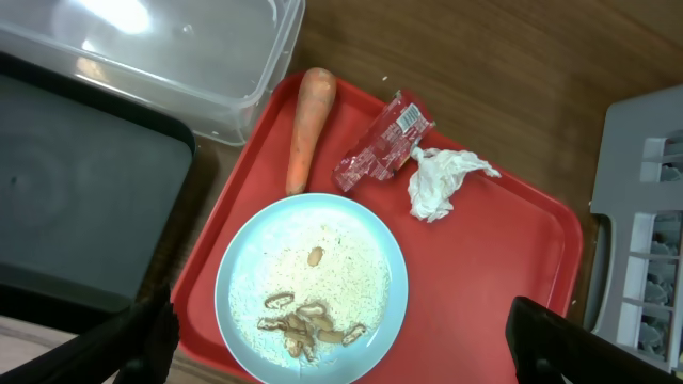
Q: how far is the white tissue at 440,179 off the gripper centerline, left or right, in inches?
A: right 4.0
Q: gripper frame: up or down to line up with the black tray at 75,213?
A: down
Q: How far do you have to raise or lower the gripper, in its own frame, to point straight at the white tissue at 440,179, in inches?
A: down 2.9
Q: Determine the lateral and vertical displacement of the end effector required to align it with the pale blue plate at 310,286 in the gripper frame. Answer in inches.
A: left 1.2 / down 6.2
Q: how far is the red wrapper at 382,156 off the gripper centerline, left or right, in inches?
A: right 1.6
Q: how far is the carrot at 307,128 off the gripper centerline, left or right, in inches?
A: left 1.3
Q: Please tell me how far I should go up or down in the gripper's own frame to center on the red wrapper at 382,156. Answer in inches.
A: down 2.0
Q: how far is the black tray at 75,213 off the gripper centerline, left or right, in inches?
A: left 9.2
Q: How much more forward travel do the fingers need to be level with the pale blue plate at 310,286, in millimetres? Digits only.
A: 193
